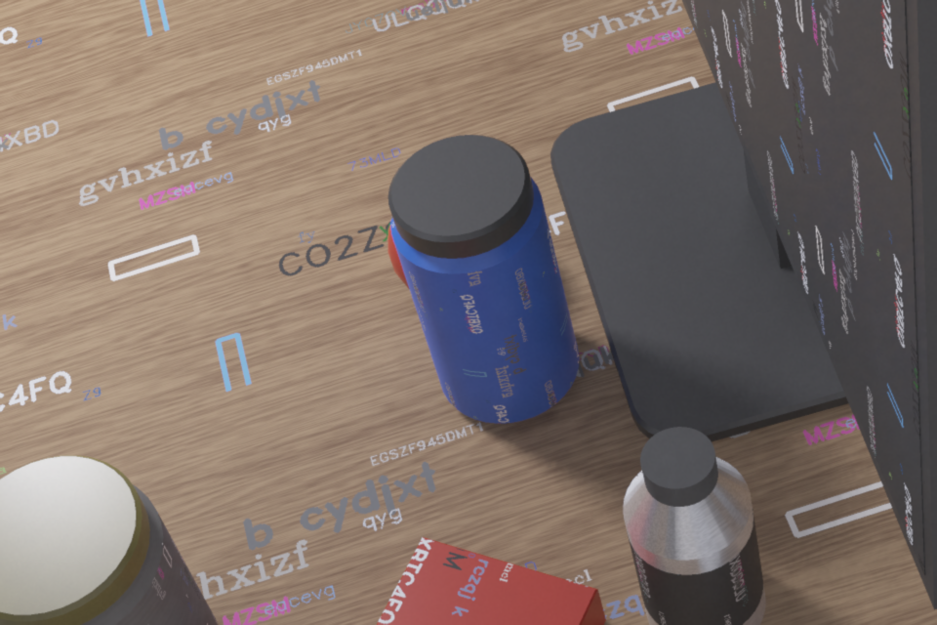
Q: Depth estimate for the jar at (484,277), please. Tell me briefly.
A: Maybe 0.904 m.
Q: I'd like to know which is nearer the camera: the spot at (595,149) or the bottle at (693,534). Answer in a sentence.
A: The bottle at (693,534) is nearer.
Q: Please determine how far apart the jar at (484,277) and the bottle at (693,534) are. Tell me briefly.
A: Around 0.153 m, point to point.
Q: depth of the spot at (685,314)
Answer in a sentence.
A: It's 1.001 m away.
Q: Depth of the spot at (879,452) from the viewer? Tell me briefly.
A: Depth: 0.804 m.
